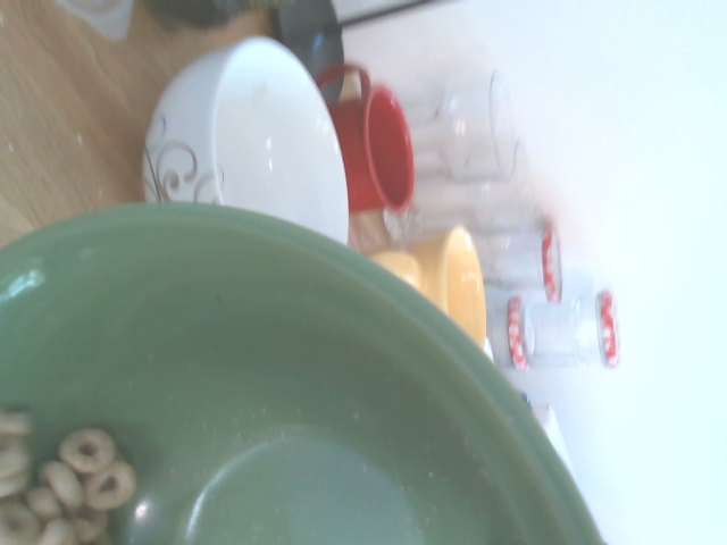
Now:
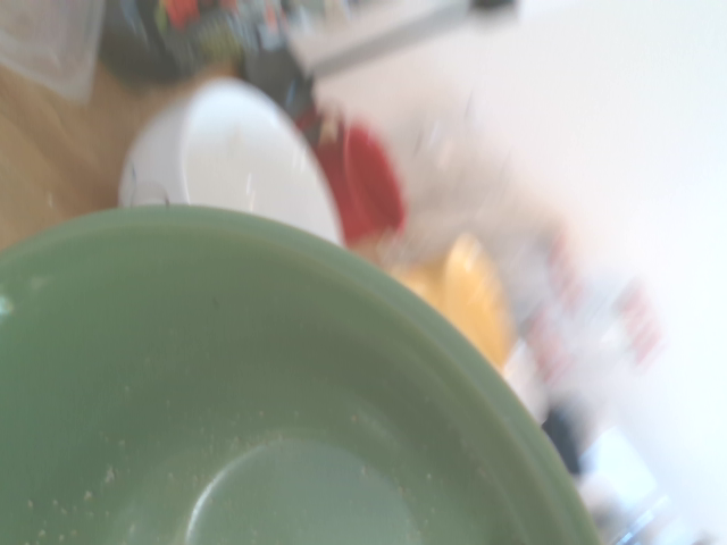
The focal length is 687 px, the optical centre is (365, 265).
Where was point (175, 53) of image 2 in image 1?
out of view
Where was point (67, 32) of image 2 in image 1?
out of view
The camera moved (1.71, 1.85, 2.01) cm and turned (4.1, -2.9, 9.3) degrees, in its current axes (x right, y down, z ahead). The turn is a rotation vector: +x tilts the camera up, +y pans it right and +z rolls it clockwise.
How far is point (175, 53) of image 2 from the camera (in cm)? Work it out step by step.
Match in image 1: out of view, so can't triangulate
Estimated depth ≈ 36.5 cm
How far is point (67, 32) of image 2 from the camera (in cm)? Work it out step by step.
Match in image 1: out of view, so can't triangulate
Estimated depth ≈ 33.7 cm
